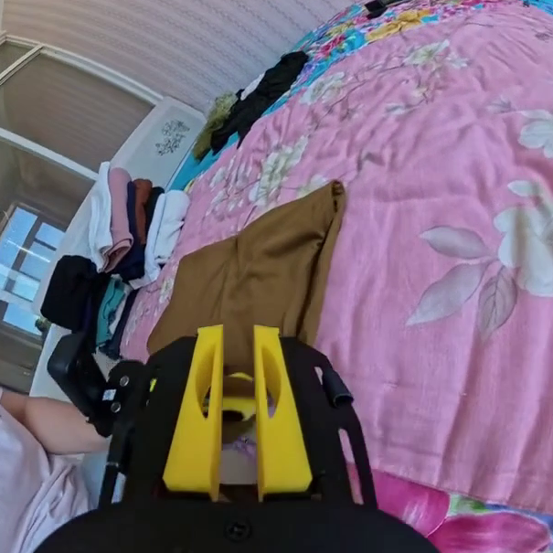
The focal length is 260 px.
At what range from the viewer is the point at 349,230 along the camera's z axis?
0.238m

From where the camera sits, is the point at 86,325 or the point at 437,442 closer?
the point at 437,442

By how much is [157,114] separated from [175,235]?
1.341 metres

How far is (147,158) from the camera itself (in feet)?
4.729

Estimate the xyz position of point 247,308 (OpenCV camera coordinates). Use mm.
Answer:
(-33, 36, 293)

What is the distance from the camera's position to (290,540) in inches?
1.32

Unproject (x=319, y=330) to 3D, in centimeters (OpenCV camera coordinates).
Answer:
(3.5, 4.2, 20.4)

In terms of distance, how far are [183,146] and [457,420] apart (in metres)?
1.908

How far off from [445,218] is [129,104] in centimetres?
227.5

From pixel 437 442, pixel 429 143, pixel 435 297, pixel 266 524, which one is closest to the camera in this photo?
pixel 266 524

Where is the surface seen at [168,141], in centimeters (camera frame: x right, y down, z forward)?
(-67.5, -93.8, 154.0)

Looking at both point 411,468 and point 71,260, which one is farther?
point 71,260

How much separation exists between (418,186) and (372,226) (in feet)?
0.187

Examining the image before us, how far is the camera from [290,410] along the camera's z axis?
72 millimetres

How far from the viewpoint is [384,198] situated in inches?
9.03

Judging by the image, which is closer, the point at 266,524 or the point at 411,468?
the point at 266,524

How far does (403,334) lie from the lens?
15.9 centimetres

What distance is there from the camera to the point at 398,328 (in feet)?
0.534

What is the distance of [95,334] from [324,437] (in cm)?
99.1

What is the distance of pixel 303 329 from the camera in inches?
8.57

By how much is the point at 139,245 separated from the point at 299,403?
0.786 m

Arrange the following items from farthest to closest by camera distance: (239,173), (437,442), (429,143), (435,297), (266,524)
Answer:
(239,173), (429,143), (435,297), (437,442), (266,524)

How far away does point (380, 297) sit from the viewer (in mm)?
183
